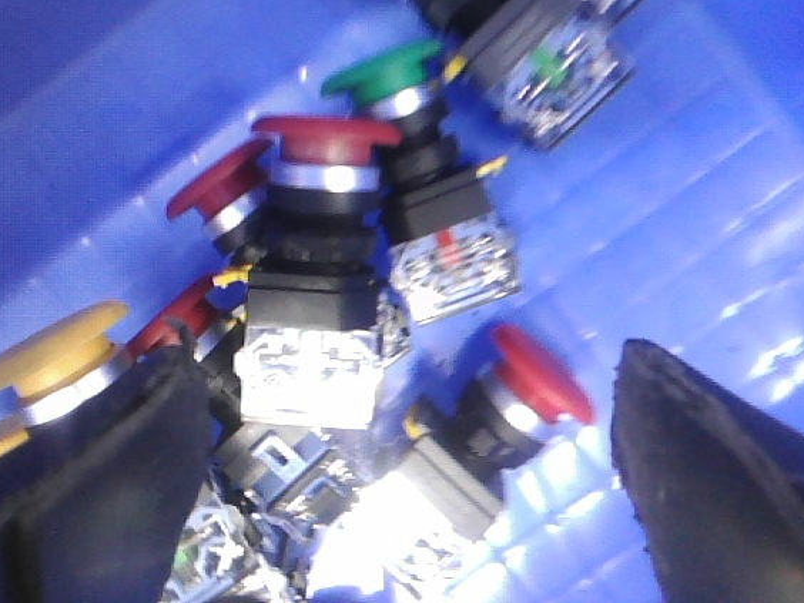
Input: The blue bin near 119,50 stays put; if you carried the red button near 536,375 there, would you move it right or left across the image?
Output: Left.
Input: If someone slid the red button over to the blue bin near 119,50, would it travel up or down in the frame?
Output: Up.
